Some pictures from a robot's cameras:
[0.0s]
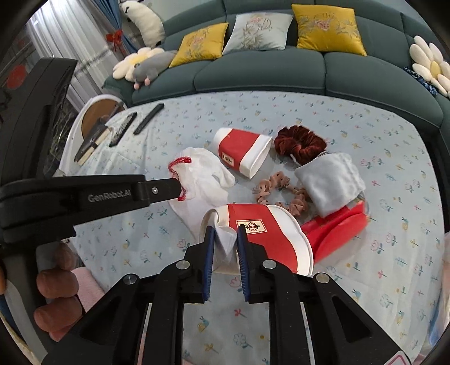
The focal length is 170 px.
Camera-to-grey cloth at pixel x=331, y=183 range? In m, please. Estimated at 0.196 m.
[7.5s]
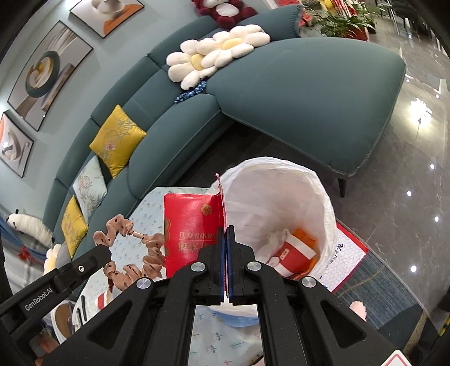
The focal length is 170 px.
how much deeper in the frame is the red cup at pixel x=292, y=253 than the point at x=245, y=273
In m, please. About 0.271 m further away.
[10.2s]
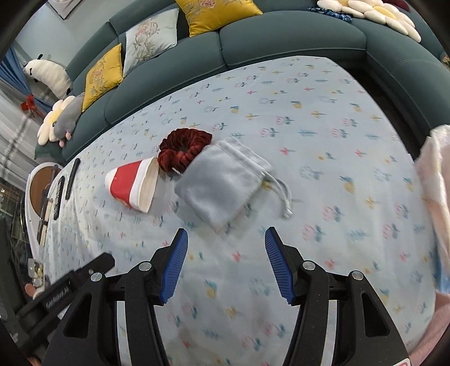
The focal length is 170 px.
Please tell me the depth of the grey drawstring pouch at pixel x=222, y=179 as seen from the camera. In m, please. 0.182 m or so.
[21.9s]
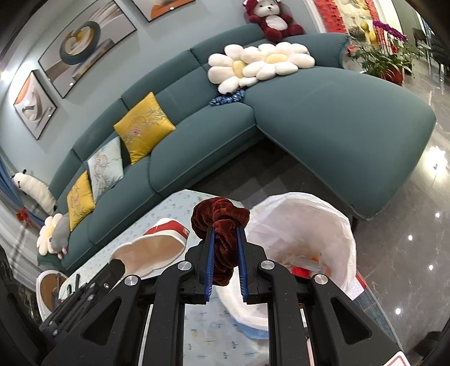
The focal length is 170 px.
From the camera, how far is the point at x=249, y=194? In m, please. Roughly 1.024 m.
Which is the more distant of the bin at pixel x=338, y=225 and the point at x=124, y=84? The point at x=124, y=84 is further.
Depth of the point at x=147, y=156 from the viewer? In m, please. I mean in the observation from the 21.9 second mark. The point at x=147, y=156 sits about 1.156 m away.
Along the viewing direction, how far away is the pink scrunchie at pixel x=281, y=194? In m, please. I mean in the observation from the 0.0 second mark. Roughly 0.243 m.
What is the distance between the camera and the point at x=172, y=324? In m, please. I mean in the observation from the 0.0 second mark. 0.043 m from the camera.
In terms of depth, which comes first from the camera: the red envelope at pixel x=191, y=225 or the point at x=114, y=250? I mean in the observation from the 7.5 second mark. The red envelope at pixel x=191, y=225 sits closer.
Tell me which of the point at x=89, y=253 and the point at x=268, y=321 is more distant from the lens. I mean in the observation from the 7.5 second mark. The point at x=89, y=253 is more distant.
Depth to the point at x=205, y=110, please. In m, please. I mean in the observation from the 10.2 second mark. The camera is 0.284 m from the point at x=205, y=110.
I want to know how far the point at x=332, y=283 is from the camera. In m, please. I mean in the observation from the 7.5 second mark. 0.332 m from the camera.
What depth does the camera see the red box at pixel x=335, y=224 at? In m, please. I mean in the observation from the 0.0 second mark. Roughly 0.159 m.
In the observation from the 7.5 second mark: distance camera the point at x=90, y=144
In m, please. I'd estimate 1.093 m.
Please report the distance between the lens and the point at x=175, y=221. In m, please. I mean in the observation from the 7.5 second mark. That's 0.143 m.
